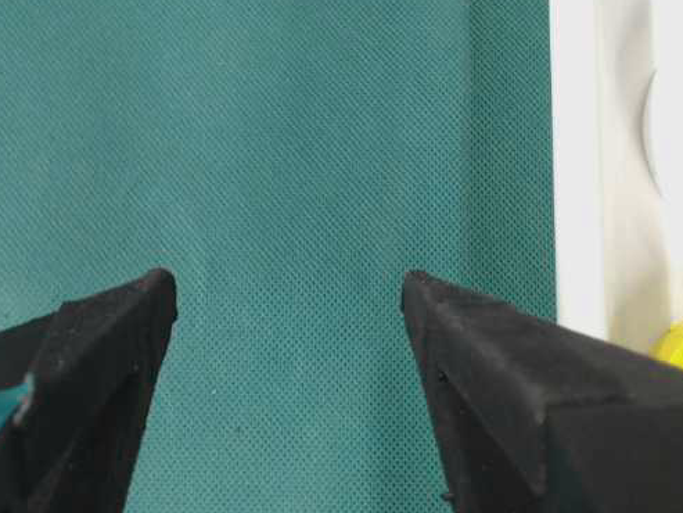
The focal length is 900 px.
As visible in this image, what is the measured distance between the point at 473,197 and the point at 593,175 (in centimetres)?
4.7

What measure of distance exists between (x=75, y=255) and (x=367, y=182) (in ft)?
0.26

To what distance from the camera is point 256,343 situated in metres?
0.23

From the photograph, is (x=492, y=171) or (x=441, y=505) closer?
(x=441, y=505)

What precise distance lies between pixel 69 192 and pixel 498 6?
0.429 feet

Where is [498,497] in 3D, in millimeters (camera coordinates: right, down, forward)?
(21, 32, 120)

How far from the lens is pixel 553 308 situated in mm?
240

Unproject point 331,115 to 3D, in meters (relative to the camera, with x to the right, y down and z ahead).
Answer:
(-0.003, -0.039, 0.248)

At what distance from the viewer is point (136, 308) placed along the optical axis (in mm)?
126

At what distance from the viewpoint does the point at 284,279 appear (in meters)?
0.24

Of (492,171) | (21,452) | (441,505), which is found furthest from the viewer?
(492,171)

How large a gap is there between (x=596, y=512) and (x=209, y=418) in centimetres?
15.8

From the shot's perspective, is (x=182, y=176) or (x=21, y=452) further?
(x=182, y=176)

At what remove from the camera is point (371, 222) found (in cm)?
24.2

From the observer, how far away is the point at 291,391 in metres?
0.23

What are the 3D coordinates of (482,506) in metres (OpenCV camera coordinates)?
(0.019, 0.033, 0.120)

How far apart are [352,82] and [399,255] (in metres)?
0.05

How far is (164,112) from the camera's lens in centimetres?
24.5

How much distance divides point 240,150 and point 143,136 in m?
0.03

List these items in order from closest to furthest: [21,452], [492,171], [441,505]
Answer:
[21,452]
[441,505]
[492,171]

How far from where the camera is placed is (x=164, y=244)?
0.24m

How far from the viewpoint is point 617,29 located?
0.26 meters

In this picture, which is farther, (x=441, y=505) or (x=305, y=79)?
(x=305, y=79)
